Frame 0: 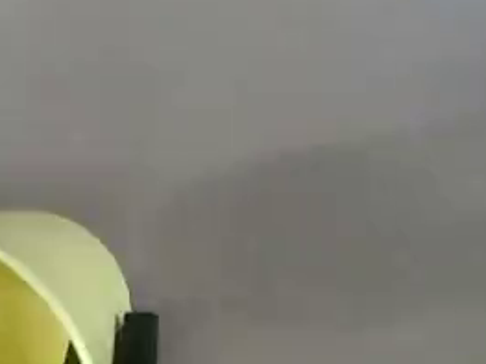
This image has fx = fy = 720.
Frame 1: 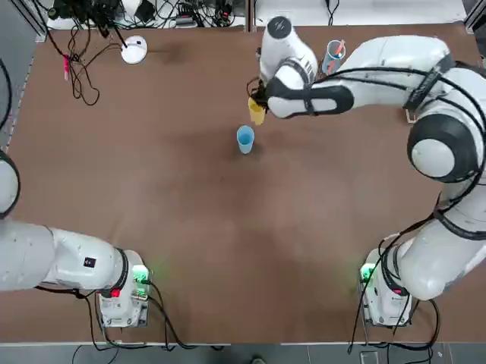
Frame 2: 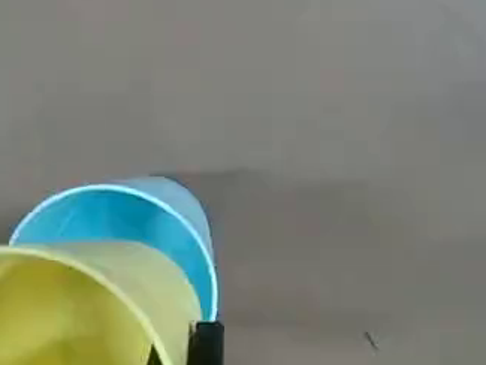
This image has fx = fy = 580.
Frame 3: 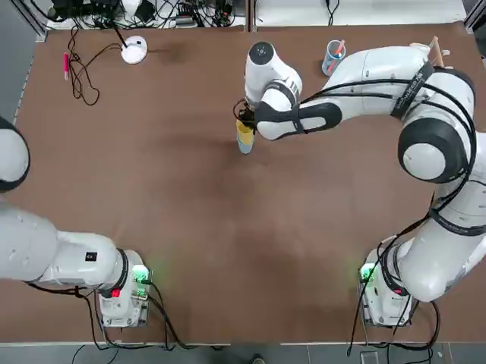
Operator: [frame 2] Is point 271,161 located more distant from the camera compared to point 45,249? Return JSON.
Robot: {"estimate": true}
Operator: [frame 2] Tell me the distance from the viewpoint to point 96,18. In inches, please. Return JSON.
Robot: {"estimate_in": 10.6}
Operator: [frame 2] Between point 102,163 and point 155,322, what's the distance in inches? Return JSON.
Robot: {"estimate_in": 6.5}
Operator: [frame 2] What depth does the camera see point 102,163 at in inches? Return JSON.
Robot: {"estimate_in": 11.1}
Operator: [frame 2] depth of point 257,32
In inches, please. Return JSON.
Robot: {"estimate_in": 10.6}
